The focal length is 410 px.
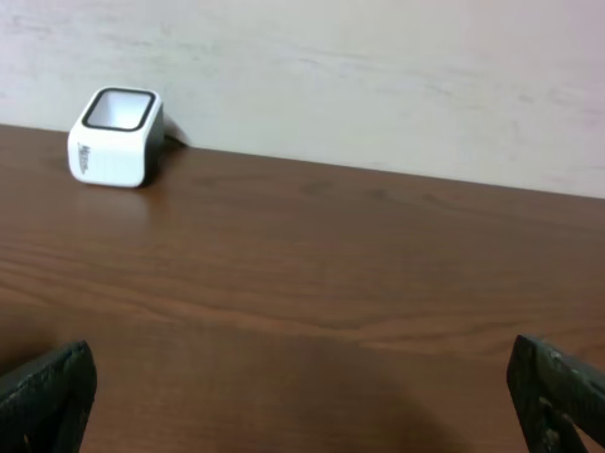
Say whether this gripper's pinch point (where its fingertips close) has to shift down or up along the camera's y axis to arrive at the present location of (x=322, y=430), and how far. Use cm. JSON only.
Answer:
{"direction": "down", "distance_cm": 9.3}

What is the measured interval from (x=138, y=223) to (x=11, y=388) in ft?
1.229

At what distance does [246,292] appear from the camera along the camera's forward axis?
0.352m

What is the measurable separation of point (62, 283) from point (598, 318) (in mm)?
475

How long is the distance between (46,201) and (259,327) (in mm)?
288

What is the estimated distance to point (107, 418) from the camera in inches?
9.54

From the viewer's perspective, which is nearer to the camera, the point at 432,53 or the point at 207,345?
the point at 207,345

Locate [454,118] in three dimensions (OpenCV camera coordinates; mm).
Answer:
(208, -147, 561)

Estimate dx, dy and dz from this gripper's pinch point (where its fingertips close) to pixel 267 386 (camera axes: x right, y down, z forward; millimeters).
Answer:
(-21, 74, 180)

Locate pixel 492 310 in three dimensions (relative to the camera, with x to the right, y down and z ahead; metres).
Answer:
(0.172, 0.076, 0.372)

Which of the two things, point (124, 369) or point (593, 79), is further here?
point (593, 79)

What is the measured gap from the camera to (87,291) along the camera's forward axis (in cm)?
33.0

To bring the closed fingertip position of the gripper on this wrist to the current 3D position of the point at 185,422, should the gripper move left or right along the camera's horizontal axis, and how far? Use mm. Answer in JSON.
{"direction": "left", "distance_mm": 69}

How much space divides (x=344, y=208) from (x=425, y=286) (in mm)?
152

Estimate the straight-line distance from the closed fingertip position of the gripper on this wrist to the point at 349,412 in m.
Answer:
0.196

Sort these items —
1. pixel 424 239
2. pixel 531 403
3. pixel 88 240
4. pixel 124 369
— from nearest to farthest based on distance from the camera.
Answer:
pixel 531 403, pixel 124 369, pixel 88 240, pixel 424 239

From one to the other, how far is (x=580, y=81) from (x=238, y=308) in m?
0.520

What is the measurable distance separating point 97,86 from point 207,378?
46.6 cm

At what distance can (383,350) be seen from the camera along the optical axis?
0.315 m

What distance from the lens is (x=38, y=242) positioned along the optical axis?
374 millimetres

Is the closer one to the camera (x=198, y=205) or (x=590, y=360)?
(x=590, y=360)

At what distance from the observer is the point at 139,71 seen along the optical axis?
0.545m

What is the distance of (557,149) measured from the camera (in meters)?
0.577

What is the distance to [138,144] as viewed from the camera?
44.9cm

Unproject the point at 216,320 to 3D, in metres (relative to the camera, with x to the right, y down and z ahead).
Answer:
(-0.068, 0.074, 0.321)

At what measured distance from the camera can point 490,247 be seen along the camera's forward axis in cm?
46.5

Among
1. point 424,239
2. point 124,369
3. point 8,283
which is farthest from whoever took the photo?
point 424,239
